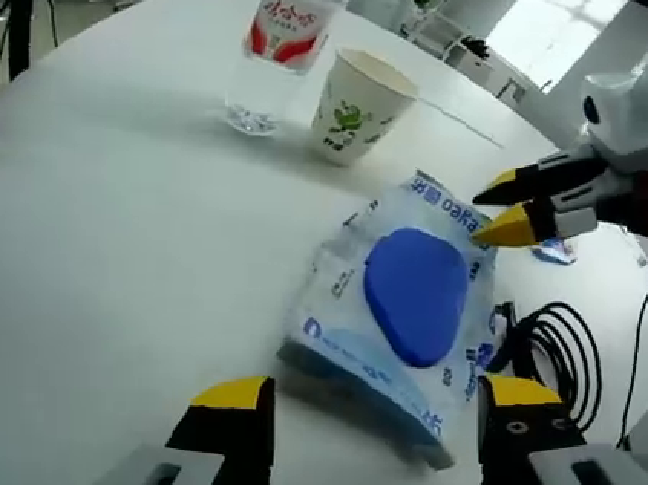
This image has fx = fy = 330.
Of the red label at (291, 26) and the spot at pixel (457, 123), is the latter farther from the camera? Return a boolean.
Answer:
True
Tell me if the blue-and-white plastic wipes packet at (406, 311) is farther away than the printed paper cup at (362, 104). Return a boolean.
Answer:
False
Measured from the camera, is the spot at pixel (435, 433) farther than the spot at pixel (423, 322)? Return a boolean.
Answer:
False
What's the depth of the spot at pixel (324, 364) in this frame? (in inches) Leave out the unit.
Answer:
5.3
Say how far the blue-and-white plastic wipes packet at (406, 311) is from the printed paper cup at (362, 104). (in inches) Leave out the unit.
Answer:
5.6
what is distance of the spot at pixel (143, 292) to the camera
(in inches) Leave out the unit.
Answer:
5.3
